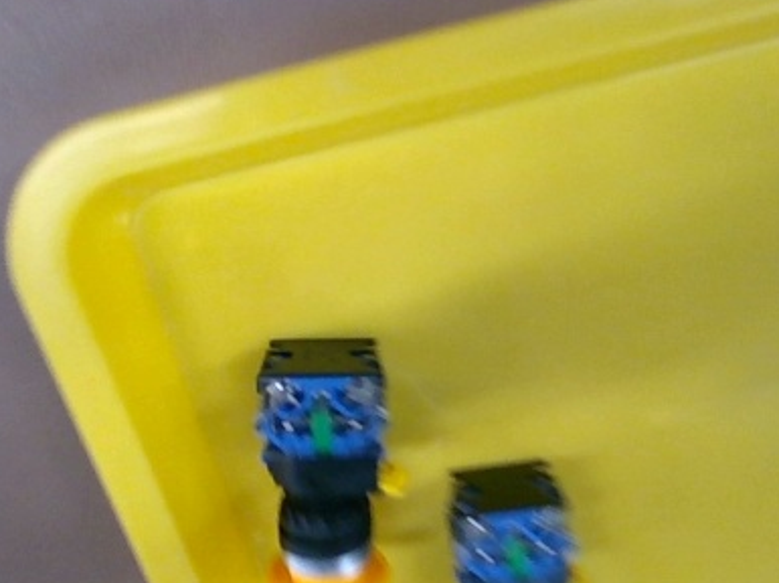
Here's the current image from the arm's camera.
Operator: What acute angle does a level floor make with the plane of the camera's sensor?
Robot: 18 deg
